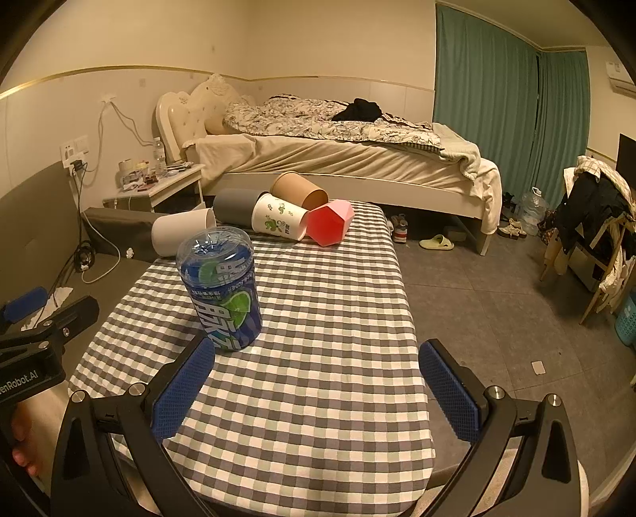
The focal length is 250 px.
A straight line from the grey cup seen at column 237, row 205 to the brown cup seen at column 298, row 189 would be 11.4 cm long.
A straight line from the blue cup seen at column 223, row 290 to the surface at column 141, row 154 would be 146.3 cm long.
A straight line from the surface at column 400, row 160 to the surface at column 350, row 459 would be 130.7 cm long.
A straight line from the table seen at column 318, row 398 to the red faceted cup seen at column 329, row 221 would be 26.0 cm long.
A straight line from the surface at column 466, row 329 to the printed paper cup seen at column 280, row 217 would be 93.5 cm long.
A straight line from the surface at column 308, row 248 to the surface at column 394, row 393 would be 25.8 cm long.
